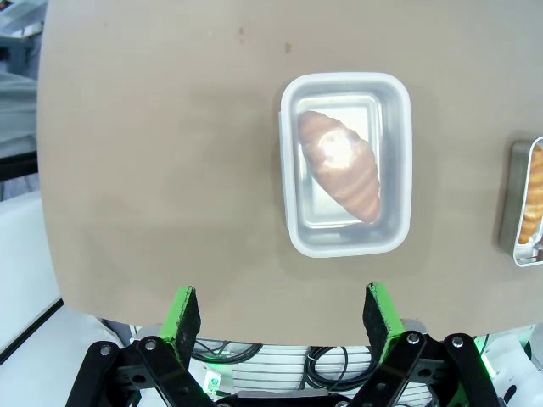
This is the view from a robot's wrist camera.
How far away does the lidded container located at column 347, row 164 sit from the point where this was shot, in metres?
0.310
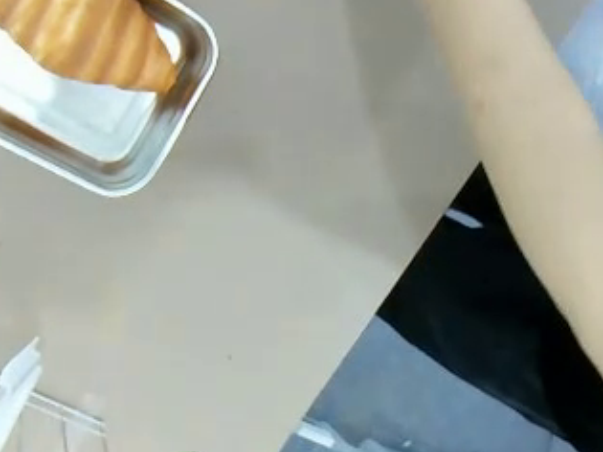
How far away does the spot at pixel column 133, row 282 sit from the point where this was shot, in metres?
0.515
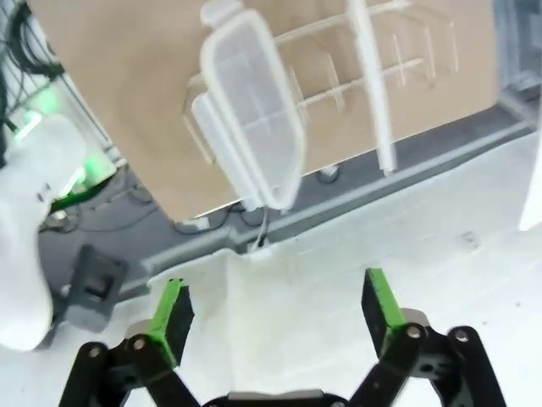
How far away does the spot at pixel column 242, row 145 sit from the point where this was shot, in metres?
0.255
